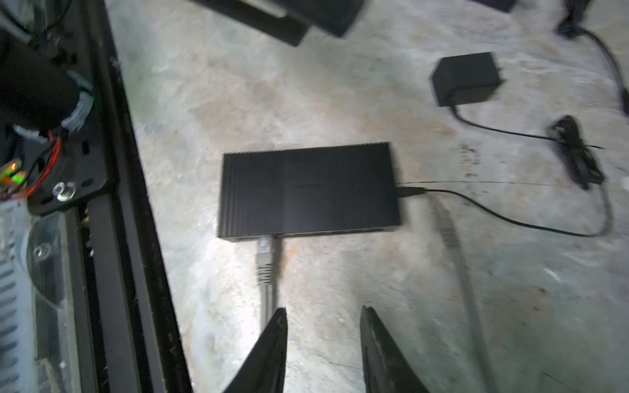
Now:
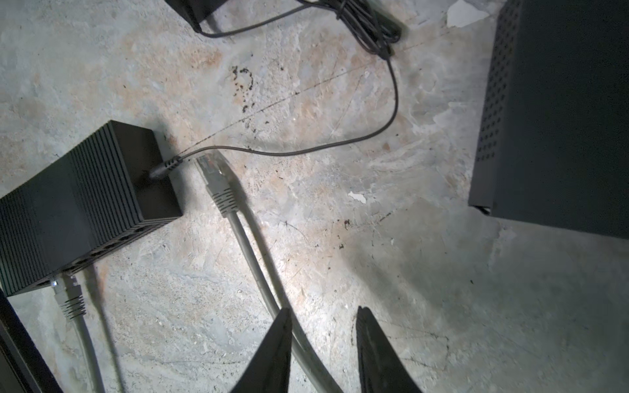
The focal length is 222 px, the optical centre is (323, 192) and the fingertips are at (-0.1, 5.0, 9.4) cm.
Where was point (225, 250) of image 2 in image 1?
[428, 275]
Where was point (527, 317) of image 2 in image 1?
out of view
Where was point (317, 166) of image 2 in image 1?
[522, 239]
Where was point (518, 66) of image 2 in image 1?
out of view
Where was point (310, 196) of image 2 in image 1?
[512, 258]
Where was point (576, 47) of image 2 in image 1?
out of view
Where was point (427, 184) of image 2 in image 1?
[607, 285]
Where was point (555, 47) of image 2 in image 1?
out of view
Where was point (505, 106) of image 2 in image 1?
out of view
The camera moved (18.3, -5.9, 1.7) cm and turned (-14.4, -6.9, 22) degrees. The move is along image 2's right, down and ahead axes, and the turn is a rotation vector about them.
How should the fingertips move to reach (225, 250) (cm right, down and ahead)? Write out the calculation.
In image 1: (428, 275)
Lens distortion: small
Without the rotation = (428, 275) rotated by (14.4, 6.9, -22) degrees = (472, 170)
Parallax in x = 472 − 225 = 247 px
Pixels from centre = 472 − 323 = 149 px
Depth = (focal length × move right − pixels from centre × move ahead) / parallax = (222 × 18.3 − 149 × 1.7) / 247 = (4062.6 − 253.3) / 247 = 3809.3 / 247 = 15.4 cm
Right of the camera ≈ -6.9 cm
Down from the camera ≈ 3.8 cm
From the fingertips = (right, down, depth) − fingertips = (-6.9, 3.8, 15.4) − (-0.1, 5.0, 9.4) = (-6.8, -1.2, 6.0) cm
Is that point where the fingertips would close? no
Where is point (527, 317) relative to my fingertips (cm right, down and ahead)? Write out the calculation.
In image 1: out of view, so can't triangulate
Depth ≈ 11.8 cm
Right of the camera ≈ 10.9 cm
Down from the camera ≈ 6.3 cm
From the fingertips = (right, down, depth) − fingertips = (10.9, 6.3, 11.8) − (-0.1, 5.0, 9.4) = (11.0, 1.3, 2.4) cm
Is that point where the fingertips would close? no
